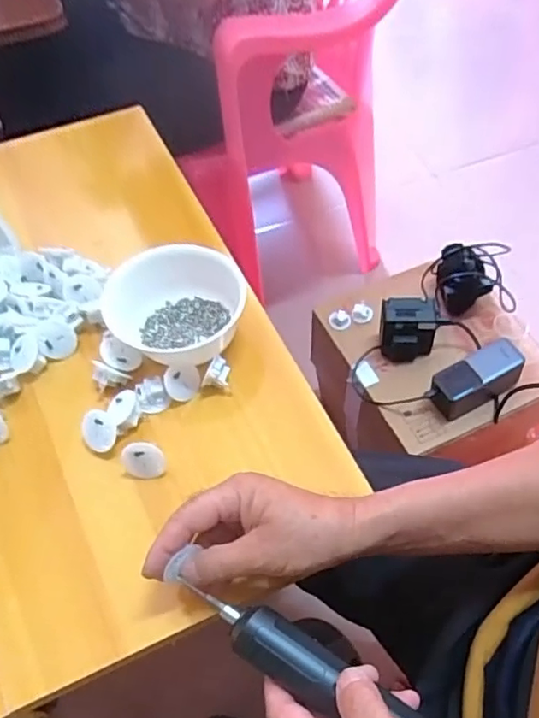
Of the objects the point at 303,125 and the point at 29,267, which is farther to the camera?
the point at 303,125

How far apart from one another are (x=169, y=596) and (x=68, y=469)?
14.8 centimetres

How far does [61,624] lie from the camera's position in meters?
0.40

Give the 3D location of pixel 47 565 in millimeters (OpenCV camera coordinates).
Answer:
(-165, 163, 439)

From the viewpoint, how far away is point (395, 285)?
1.01 metres

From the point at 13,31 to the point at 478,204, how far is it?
1059mm

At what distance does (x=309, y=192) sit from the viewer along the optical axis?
1484 mm

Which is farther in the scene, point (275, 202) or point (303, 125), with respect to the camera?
point (275, 202)

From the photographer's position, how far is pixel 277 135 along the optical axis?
104.7 cm

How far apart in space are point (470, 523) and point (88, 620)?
286mm

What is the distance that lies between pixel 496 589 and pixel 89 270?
0.47m

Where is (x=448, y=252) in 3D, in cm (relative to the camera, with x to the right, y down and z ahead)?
(27.3, -13.9, 88.5)

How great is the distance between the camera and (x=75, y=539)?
0.45 m

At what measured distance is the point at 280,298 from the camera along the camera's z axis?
1359mm

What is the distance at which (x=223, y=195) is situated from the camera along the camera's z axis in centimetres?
109.3

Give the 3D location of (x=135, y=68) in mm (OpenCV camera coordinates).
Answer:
(-163, -361, 992)

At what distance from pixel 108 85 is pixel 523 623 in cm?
94.0

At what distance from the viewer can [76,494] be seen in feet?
1.57

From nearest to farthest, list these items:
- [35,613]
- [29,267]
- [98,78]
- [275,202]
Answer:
[35,613]
[29,267]
[98,78]
[275,202]

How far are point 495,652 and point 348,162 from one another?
934mm

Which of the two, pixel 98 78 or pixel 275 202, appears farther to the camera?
pixel 275 202

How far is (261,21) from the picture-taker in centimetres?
89.6

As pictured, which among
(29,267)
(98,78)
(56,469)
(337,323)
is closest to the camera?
(56,469)
